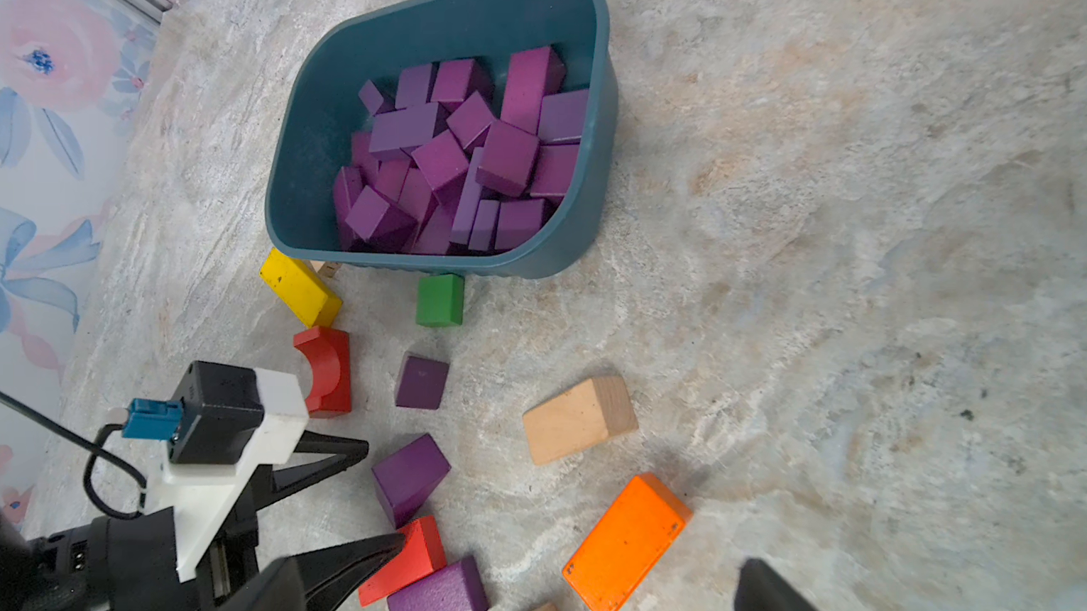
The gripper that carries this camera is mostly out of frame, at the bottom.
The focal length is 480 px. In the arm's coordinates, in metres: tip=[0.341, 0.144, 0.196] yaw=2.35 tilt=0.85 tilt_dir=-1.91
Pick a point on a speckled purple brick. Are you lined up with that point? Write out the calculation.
Speckled purple brick: at (436, 602)
Where the gripper would land, going straight down: (675, 513)
Gap right in the picture ≈ -0.147 m
Gap up in the picture ≈ -0.055 m
Picture right, in the arm's axes = (cos(yaw), sin(yaw)) = (cos(2.35), sin(2.35)) = (-0.703, 0.711)
Picture up, in the arm's axes = (-sin(yaw), cos(yaw)) = (-0.711, -0.703)
Move = gap right · picture right + gap up · picture up = -0.147 · (-0.703, 0.711) + (-0.055) · (-0.711, -0.703) = (0.142, -0.066) m
Target = tip + move = (0.341, 0.144) + (0.142, -0.066) = (0.483, 0.078) m
Length of the move = √(0.142² + (-0.066)²) = 0.157 m
Lined up (within 0.02 m)? 0.157 ≥ 0.02, so no
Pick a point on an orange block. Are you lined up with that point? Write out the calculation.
Orange block: at (627, 546)
Where the gripper would land, going straight down: (675, 513)
Gap right in the picture ≈ -0.023 m
Gap up in the picture ≈ -0.015 m
Picture right, in the arm's axes = (cos(yaw), sin(yaw)) = (cos(2.35), sin(2.35)) = (-0.703, 0.711)
Picture up, in the arm's axes = (-sin(yaw), cos(yaw)) = (-0.711, -0.703)
Move = gap right · picture right + gap up · picture up = -0.023 · (-0.703, 0.711) + (-0.015) · (-0.711, -0.703) = (0.027, -0.006) m
Target = tip + move = (0.341, 0.144) + (0.027, -0.006) = (0.368, 0.138) m
Length of the move = √(0.027² + (-0.006)²) = 0.028 m
Lined up (within 0.02 m)? 0.028 ≥ 0.02, so no
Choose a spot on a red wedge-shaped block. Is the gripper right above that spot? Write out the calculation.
Red wedge-shaped block: at (406, 561)
Where the gripper would land, going straight down: (675, 513)
Gap right in the picture ≈ -0.171 m
Gap up in the picture ≈ -0.035 m
Picture right, in the arm's axes = (cos(yaw), sin(yaw)) = (cos(2.35), sin(2.35)) = (-0.703, 0.711)
Picture up, in the arm's axes = (-sin(yaw), cos(yaw)) = (-0.711, -0.703)
Move = gap right · picture right + gap up · picture up = -0.171 · (-0.703, 0.711) + (-0.035) · (-0.711, -0.703) = (0.145, -0.097) m
Target = tip + move = (0.341, 0.144) + (0.145, -0.097) = (0.486, 0.047) m
Length of the move = √(0.145² + (-0.097)²) = 0.174 m
Lined up (within 0.02 m)? 0.174 ≥ 0.02, so no
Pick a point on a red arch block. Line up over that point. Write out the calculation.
Red arch block: at (325, 369)
Where the gripper would land, going straight down: (675, 513)
Gap right in the picture ≈ -0.257 m
Gap up in the picture ≈ 0.084 m
Picture right, in the arm's axes = (cos(yaw), sin(yaw)) = (cos(2.35), sin(2.35)) = (-0.703, 0.711)
Picture up, in the arm's axes = (-sin(yaw), cos(yaw)) = (-0.711, -0.703)
Move = gap right · picture right + gap up · picture up = -0.257 · (-0.703, 0.711) + 0.084 · (-0.711, -0.703) = (0.121, -0.242) m
Target = tip + move = (0.341, 0.144) + (0.121, -0.242) = (0.462, -0.098) m
Length of the move = √(0.121² + (-0.242)²) = 0.271 m
Lined up before the move (within 0.02 m)? 0.271 ≥ 0.02, so no
